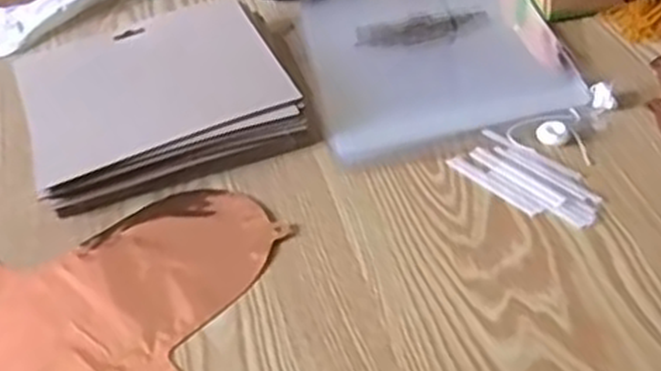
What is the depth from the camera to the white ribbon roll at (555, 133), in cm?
60.7
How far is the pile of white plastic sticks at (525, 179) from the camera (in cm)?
58.2
